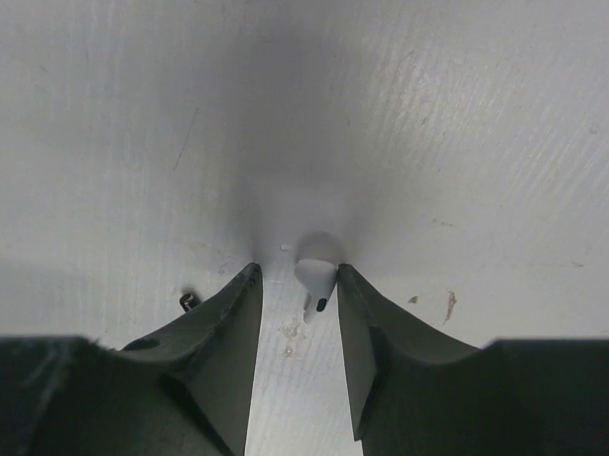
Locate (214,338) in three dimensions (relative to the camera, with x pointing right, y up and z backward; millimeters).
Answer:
(-18, -23, -79)

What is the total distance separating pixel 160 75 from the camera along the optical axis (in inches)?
4.58

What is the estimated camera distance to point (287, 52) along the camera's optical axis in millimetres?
113

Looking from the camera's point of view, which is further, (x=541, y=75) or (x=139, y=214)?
(x=139, y=214)

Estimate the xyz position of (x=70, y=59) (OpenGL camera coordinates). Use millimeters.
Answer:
(-70, 50, -114)

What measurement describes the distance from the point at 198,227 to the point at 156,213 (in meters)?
0.02

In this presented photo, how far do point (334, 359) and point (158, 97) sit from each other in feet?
0.43

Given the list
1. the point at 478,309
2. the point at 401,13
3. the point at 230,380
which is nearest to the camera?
the point at 230,380

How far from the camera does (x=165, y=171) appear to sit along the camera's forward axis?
131mm

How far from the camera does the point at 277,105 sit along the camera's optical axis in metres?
0.12

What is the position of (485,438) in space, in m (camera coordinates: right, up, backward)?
(0.019, -0.022, -0.040)

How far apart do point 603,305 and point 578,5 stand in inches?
4.72

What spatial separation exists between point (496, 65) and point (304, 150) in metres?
0.06

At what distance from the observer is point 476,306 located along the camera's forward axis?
161 millimetres

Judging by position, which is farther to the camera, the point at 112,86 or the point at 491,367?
the point at 112,86

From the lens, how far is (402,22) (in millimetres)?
109

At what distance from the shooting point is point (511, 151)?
0.421 ft

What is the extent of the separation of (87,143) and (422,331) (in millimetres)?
118

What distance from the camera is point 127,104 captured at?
120 millimetres

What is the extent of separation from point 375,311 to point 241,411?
45mm

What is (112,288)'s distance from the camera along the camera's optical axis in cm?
15.6

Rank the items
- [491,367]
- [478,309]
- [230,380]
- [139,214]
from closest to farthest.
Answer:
1. [491,367]
2. [230,380]
3. [139,214]
4. [478,309]

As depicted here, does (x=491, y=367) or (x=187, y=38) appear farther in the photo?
(x=187, y=38)
